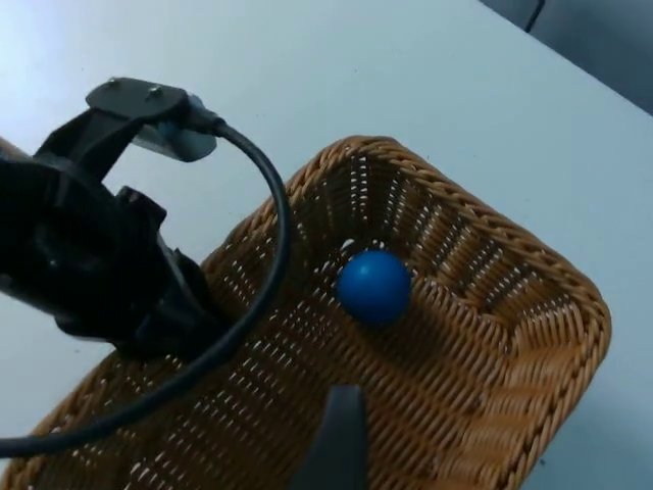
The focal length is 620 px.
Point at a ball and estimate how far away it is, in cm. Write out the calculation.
Position in the image: (374, 287)
Endpoints: (350, 314), (399, 261)
Span in pixels = √((399 - 350)² + (314 - 261)²) = 72 px
Actual span ≈ 4.9 cm
Depth = focal length · actual span / span in pixels = 620 · 4.9 / 72 = 42.2 cm
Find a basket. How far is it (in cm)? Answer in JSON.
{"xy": [531, 256], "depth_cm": 37.3}
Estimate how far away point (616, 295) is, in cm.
48.4
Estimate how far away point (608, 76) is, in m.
0.630
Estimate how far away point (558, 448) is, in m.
0.439
